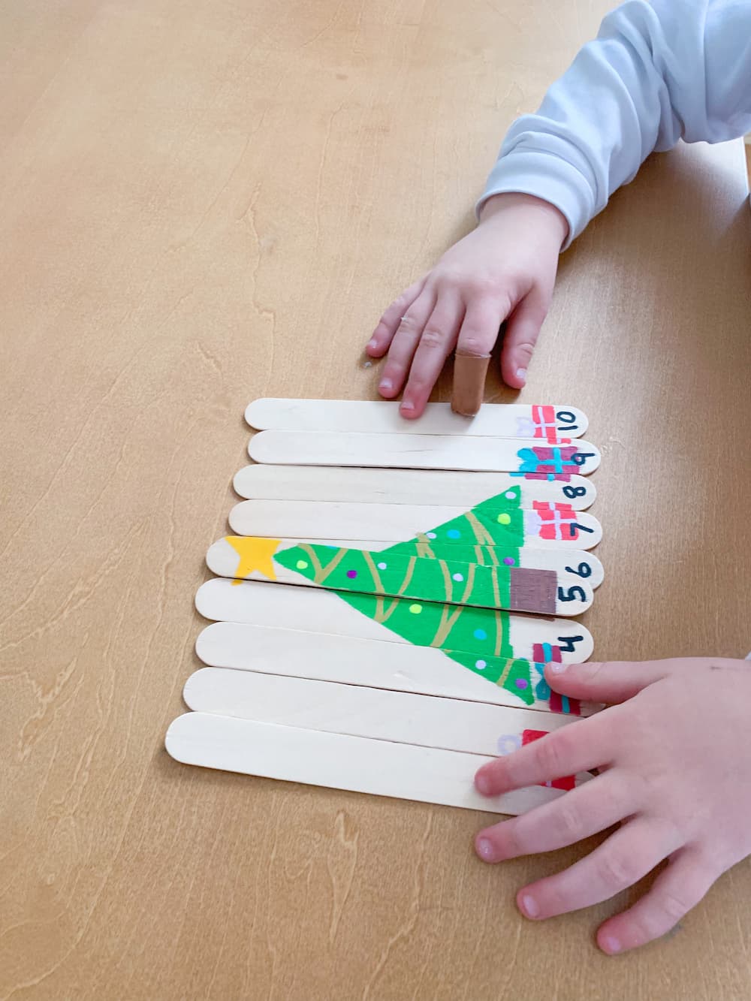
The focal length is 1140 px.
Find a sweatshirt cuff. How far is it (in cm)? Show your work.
Position in the image: (543, 185)
Edge pixels: (496, 165), (593, 207)
Size in the image = sqrt((593 - 496)^2 + (207 - 165)^2) = 106 px
Physical size: about 4.9 cm
Depth = focal length * physical size / size in the image = 1140 * 4.9 / 106 = 52.7 cm
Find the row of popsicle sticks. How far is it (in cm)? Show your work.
Position in the image: (353, 658)
Edge pixels: (281, 776), (497, 406)
Size in the image = sqrt((497 - 281)^2 + (776 - 406)^2) = 428 px
Physical size: about 15.7 cm
Depth = focal length * physical size / size in the image = 1140 * 15.7 / 428 = 41.8 cm
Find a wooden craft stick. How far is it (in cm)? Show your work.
Position in the image: (339, 761)
Edge pixels: (168, 734), (565, 794)
Size in the image = sqrt((565 - 168)^2 + (794 - 734)^2) = 402 px
Physical size: about 13.9 cm
Depth = focal length * physical size / size in the image = 1140 * 13.9 / 402 = 39.4 cm
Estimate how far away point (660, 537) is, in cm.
44.1
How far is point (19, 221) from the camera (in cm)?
54.9
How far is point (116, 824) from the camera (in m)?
0.384
